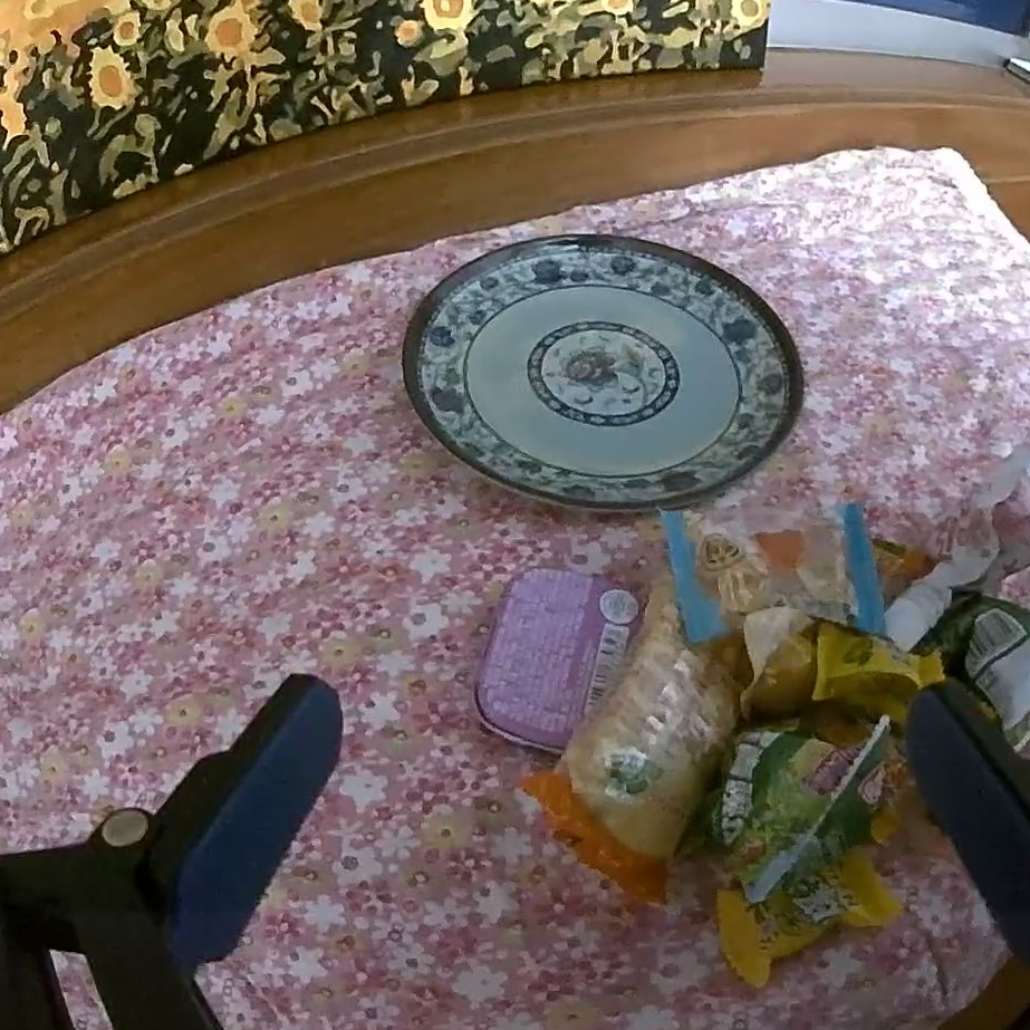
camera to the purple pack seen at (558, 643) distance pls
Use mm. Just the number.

207

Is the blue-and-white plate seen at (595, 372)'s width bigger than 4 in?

Yep

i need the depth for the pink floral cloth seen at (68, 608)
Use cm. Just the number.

21

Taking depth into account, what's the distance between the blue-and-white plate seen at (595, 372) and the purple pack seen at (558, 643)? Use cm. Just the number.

14

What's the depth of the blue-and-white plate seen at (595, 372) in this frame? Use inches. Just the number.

12

